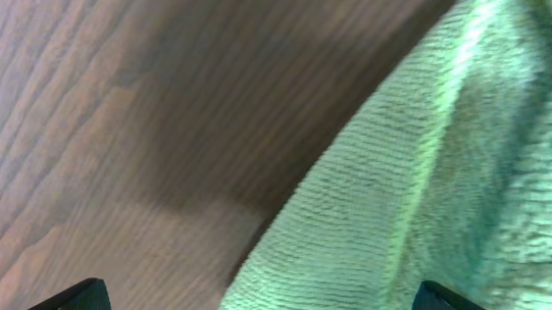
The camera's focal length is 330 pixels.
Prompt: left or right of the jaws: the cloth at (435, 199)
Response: right

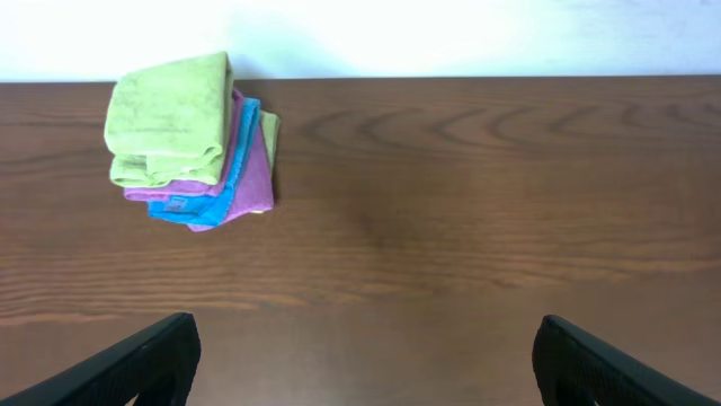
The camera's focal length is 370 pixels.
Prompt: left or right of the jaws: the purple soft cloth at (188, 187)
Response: left

